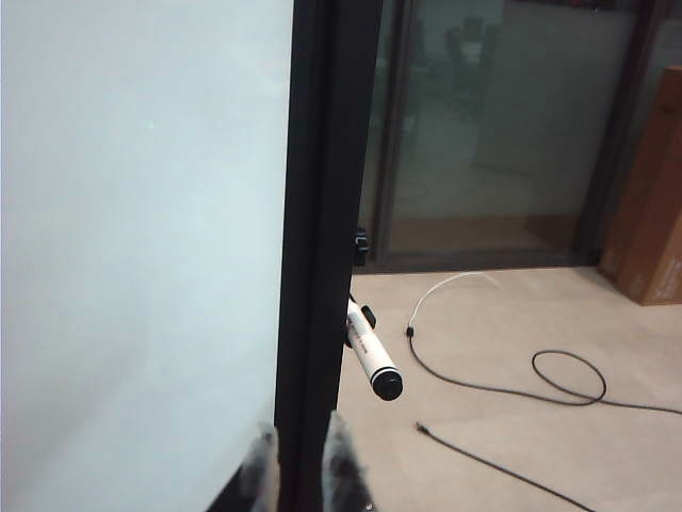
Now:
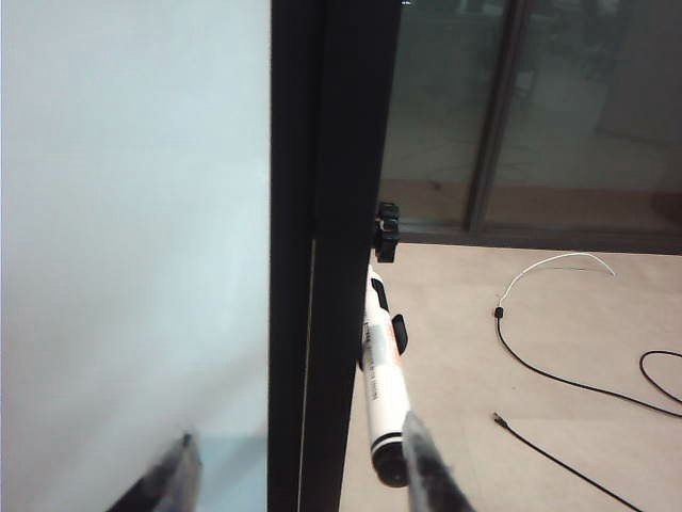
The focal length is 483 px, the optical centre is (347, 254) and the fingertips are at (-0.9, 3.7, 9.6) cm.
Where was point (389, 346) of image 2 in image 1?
[366, 324]
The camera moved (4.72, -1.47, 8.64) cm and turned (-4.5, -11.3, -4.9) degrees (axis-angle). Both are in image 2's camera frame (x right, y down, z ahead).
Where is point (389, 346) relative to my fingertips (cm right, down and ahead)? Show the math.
Match in image 1: (366, 324)
Lens distortion: small
Without the rotation = (366, 324) rotated by (4.5, 11.3, 4.9) degrees = (458, 292)
Parallax in x = 458 - 389 = 69 px
Pixels from centre = 458 - 347 = 111 px
Depth = (focal length × move right - pixels from centre × move ahead) / parallax = (483 × 4.72 - 111 × 8.64) / 69 = (2279.76 - 959.04) / 69 = 1320.72 / 69 = 19.1 cm
Right of the camera = (x - centre x) × depth / focal length = (389 - 347) × 19.1 / 483 = 1.7 cm
Down from the camera = (y - centre y) × depth / focal length = (346 - 254) × 19.1 / 483 = 3.6 cm
From the fingertips = (right, down, depth) - fingertips = (1.7, 3.6, 19.1) - (-0.9, 3.7, 9.6) = (2.6, -0.1, 9.5) cm
Between the fingers? no
